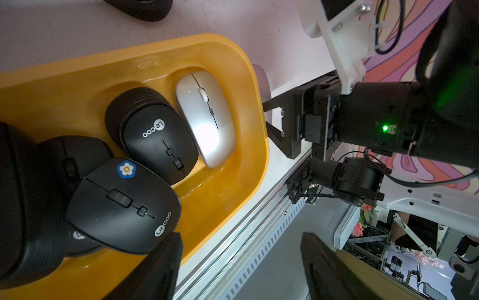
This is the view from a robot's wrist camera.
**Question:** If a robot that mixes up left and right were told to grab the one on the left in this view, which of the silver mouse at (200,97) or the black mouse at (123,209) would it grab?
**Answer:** the silver mouse

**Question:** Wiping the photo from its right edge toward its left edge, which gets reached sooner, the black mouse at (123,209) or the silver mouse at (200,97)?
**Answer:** the silver mouse

